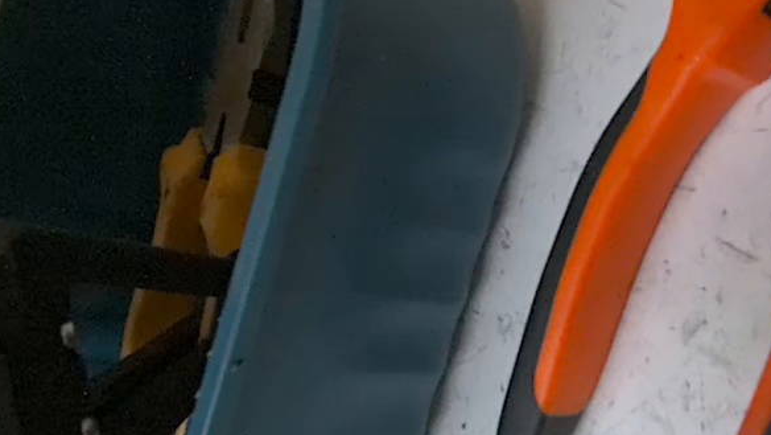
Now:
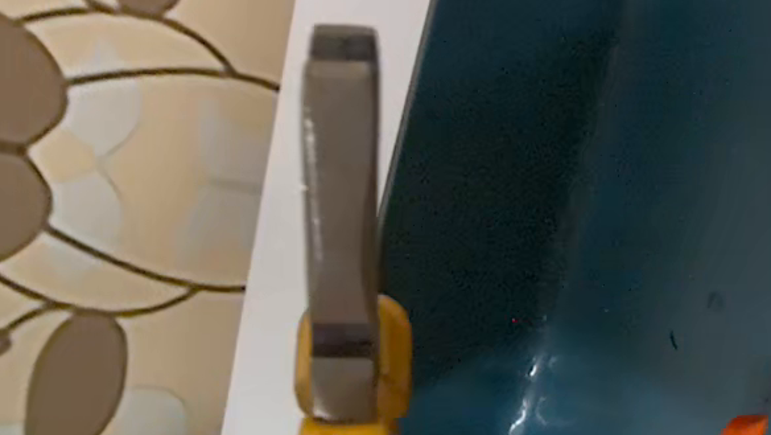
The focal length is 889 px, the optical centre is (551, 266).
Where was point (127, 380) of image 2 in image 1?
out of view
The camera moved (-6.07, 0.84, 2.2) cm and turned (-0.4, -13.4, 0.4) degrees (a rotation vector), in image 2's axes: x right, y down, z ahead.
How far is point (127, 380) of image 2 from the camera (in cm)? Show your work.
In image 1: out of view, so can't triangulate
Depth ≈ 63.2 cm
